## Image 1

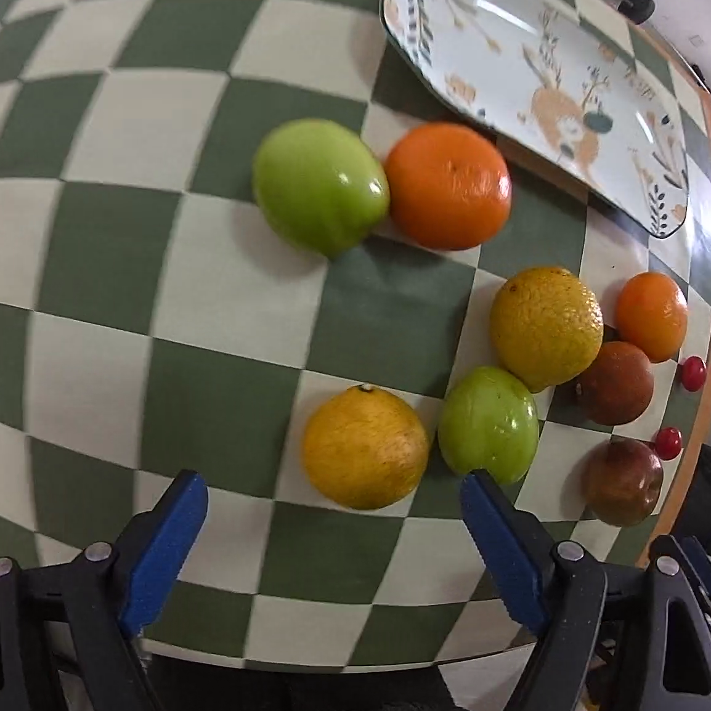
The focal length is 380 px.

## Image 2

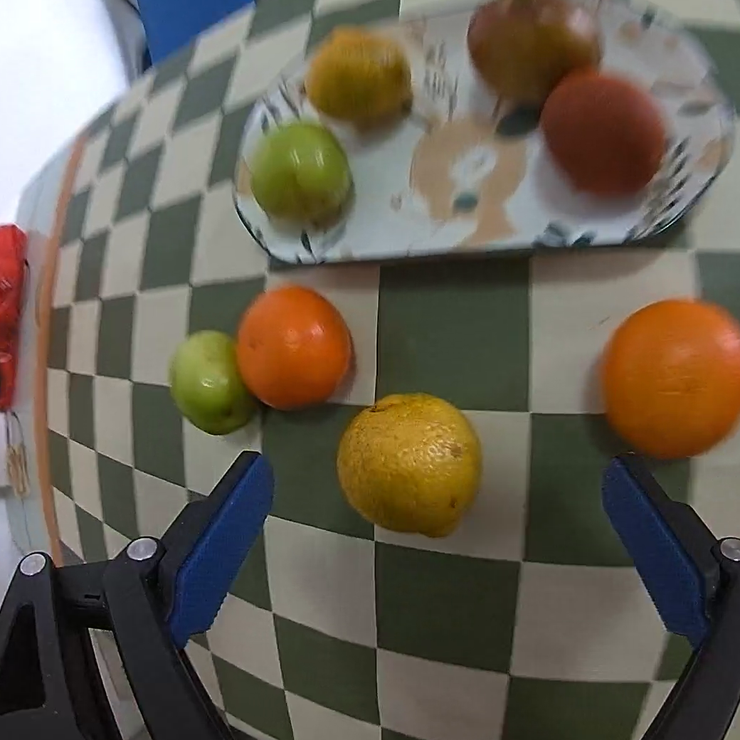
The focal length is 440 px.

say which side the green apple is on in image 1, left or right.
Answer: Right
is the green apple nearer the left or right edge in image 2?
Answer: Left
